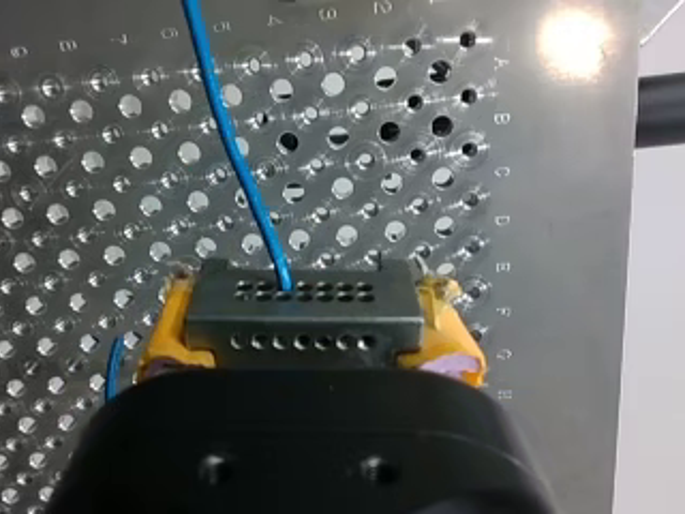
[request] Give the depth of the connector seen at column 294, row 305 relative to the camera.
[reply] Somewhere near 118mm.
[request] i need the depth for the spot at column 480, row 249
[reply] About 271mm.
[request] Which of the spot at column 591, row 491 or the spot at column 330, row 148 is the shorter distance from the camera?
[reply] The spot at column 330, row 148.
[request] What's the depth to the spot at column 499, row 37?
[reply] 243mm.
[request] Estimate how far from the lens the spot at column 180, row 82 is.
[reply] Close to 248mm.
[request] How far off is the spot at column 591, row 275 from whoever took this picture?
[reply] It's roughly 274mm from the lens.
[request] Camera-to-spot at column 615, row 116 range?
[reply] Around 253mm.
